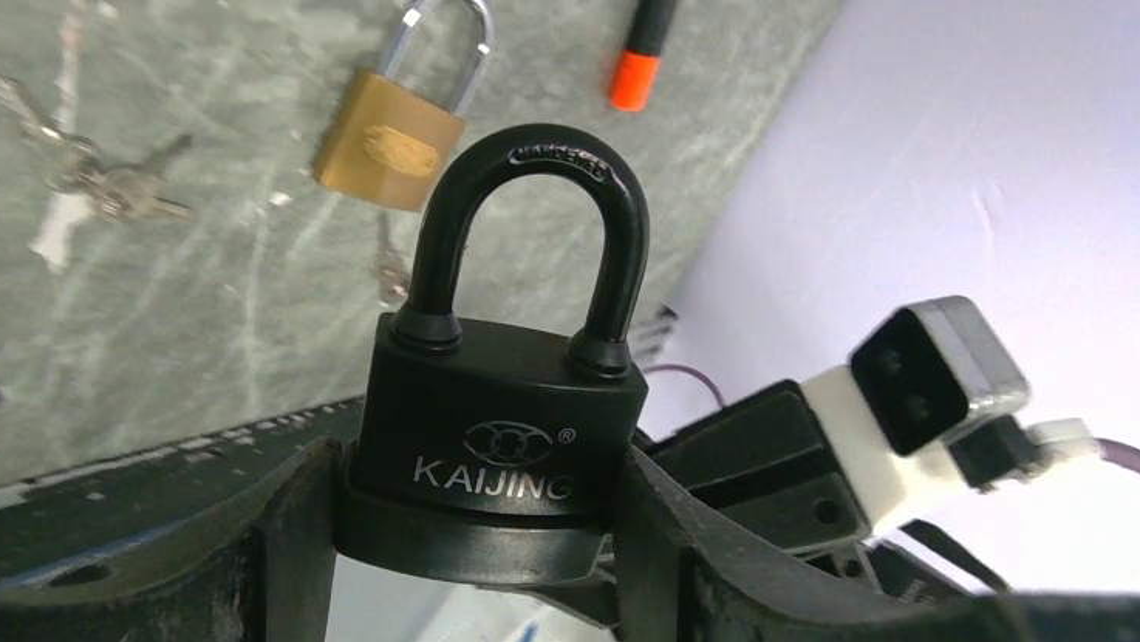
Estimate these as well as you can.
Were both items moved onto the same ray from the camera without changing their distances, which would be the occluder, the yellow padlock located at (390,140) or the black padlock located at (505,402)?
(a) the black padlock (b) the yellow padlock
Answer:
a
If a depth map placed the black padlock located at (505,402) at the distance where the yellow padlock located at (390,140) really is, would the mapped distance for the black padlock located at (505,402) be too high or too low?
(a) too low (b) too high
Answer:
b
